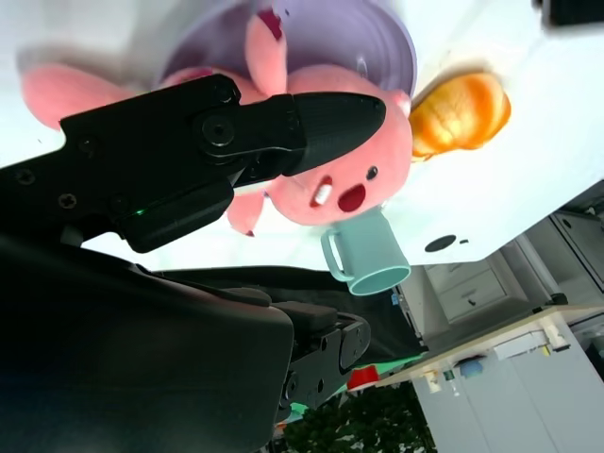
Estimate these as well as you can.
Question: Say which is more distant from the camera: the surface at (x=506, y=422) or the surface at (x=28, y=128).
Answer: The surface at (x=506, y=422)

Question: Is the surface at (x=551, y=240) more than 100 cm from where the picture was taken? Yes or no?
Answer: Yes

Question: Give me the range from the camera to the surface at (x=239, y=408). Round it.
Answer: 8 cm

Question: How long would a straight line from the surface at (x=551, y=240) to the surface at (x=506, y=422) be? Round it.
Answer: 109 cm

